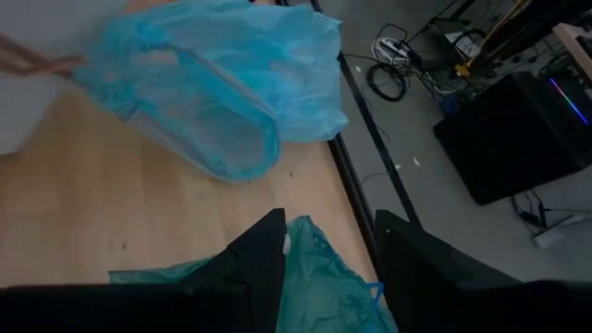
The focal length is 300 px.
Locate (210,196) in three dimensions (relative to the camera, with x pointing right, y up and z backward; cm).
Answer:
(-13.2, -4.0, -38.8)

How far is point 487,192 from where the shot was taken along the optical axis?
1.832 meters

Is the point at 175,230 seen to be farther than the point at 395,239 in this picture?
Yes

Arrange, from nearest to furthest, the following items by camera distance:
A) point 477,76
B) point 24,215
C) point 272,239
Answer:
point 272,239 → point 24,215 → point 477,76

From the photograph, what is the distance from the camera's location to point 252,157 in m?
0.387

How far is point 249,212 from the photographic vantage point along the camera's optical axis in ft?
1.317

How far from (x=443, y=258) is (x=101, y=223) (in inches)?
14.35

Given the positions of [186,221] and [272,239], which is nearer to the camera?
[272,239]

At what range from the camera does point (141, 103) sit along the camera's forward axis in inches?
12.08

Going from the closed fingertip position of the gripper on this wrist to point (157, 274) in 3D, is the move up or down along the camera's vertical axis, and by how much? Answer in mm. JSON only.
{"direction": "down", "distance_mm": 97}

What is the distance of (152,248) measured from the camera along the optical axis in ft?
1.074

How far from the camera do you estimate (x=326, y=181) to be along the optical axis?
48.8cm

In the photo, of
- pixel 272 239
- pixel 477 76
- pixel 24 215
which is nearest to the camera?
pixel 272 239

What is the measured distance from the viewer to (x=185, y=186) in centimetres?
38.0

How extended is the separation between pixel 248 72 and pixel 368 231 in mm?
294

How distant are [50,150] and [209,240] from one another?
0.205 m

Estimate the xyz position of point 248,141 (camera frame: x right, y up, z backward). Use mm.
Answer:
(-79, 31, -375)

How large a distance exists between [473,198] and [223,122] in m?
1.981

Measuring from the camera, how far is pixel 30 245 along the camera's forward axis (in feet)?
0.928

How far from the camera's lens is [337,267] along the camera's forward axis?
35.2 centimetres

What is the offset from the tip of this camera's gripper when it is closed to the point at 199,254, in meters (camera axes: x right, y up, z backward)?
(-0.142, -0.086, -0.237)

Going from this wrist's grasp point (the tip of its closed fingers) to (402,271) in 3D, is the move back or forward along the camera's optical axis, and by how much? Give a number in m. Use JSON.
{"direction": "back", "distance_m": 0.034}

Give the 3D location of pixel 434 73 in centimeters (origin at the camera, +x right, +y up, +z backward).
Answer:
(91.1, 68.4, -215.5)

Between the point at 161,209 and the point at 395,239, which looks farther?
the point at 161,209

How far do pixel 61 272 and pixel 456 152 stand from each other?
81.07 inches

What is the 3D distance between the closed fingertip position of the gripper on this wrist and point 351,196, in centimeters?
38.7
